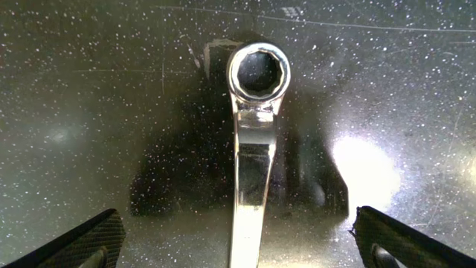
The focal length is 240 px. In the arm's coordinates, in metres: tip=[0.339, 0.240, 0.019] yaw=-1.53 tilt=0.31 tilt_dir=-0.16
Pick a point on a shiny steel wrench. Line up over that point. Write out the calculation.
Shiny steel wrench: pixel (251, 171)
Spot straight below the gripper: (233, 223)
Gap right in the image ~ 0.007 m
Gap up in the image ~ 0.023 m
Image right, in the arm's axes = (cos(yaw), sin(yaw)) = (cos(-1.53), sin(-1.53)) = (0.041, -0.999)
Image up, in the arm's axes = (-sin(yaw), cos(yaw)) = (0.999, 0.041)
Move = gap right * image right + gap up * image up = 0.007 * (0.041, -0.999) + 0.023 * (0.999, 0.041) = (0.023, -0.006) m
New position = tip + move = (0.339, 0.240) + (0.023, -0.006) = (0.362, 0.234) m
Length of the move = sqrt(0.023**2 + (-0.006)**2) = 0.024 m
Lined up before moving (within 0.02 m)? 0.024 >= 0.02, so no
